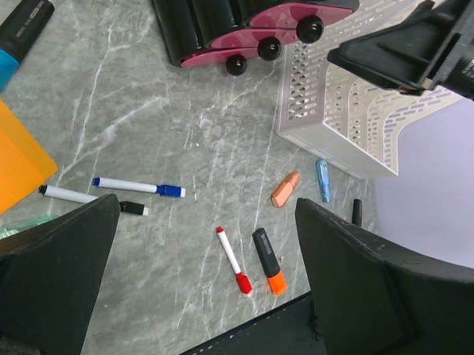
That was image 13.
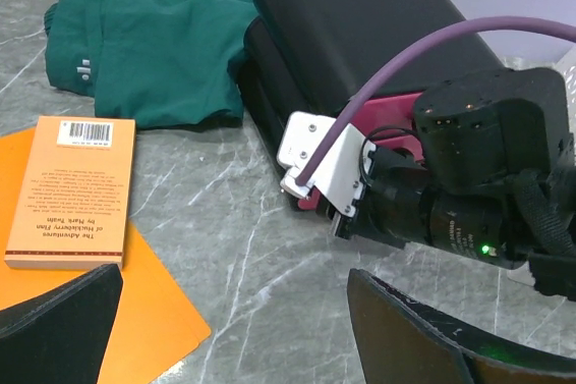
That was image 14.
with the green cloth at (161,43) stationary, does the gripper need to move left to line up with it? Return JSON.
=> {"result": true}
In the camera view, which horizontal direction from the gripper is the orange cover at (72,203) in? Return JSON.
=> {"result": "left"}
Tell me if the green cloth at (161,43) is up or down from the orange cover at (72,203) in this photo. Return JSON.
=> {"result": "up"}
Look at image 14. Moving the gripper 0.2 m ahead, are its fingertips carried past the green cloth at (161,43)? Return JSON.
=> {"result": false}
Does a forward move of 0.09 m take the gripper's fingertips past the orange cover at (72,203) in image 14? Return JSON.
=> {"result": false}
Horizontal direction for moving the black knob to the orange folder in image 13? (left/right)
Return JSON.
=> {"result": "left"}
